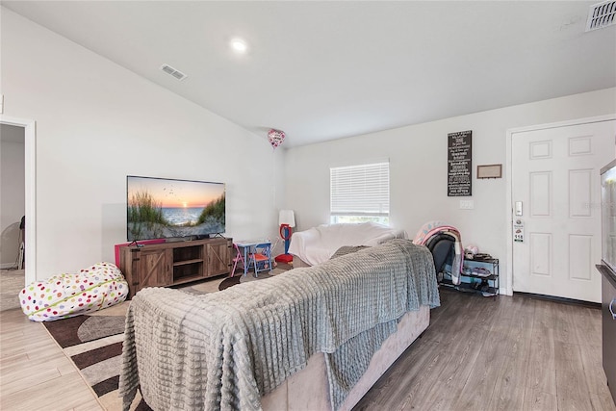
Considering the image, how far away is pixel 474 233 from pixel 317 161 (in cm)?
294

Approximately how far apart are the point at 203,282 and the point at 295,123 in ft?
9.53

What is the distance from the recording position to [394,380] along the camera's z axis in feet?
5.76

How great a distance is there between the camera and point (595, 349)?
2.12m

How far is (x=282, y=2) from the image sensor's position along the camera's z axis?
7.38 ft

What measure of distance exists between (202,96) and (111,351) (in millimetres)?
3393

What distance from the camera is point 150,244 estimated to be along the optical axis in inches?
143

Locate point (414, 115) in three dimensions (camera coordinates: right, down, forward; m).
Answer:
(1.51, -1.28, 3.81)

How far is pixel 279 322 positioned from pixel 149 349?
0.60m

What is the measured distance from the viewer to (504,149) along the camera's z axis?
11.3ft

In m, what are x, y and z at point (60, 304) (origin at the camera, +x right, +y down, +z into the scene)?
(-2.51, 1.01, 2.73)

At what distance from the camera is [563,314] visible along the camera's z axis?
280 cm

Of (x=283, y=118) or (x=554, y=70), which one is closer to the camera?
(x=554, y=70)

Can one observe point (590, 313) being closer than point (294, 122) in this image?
Yes

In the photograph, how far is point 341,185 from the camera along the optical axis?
5.00m

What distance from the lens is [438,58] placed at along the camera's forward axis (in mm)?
2623

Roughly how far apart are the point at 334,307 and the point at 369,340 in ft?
1.45

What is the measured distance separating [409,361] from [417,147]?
121 inches

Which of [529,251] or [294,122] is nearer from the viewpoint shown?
[529,251]

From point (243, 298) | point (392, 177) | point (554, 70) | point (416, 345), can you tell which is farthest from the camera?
point (392, 177)

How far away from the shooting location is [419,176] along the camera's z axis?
4086 mm

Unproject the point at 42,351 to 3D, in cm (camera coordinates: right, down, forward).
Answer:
(-211, 116, 214)

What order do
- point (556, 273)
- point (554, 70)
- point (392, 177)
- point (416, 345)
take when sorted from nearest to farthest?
point (416, 345), point (554, 70), point (556, 273), point (392, 177)
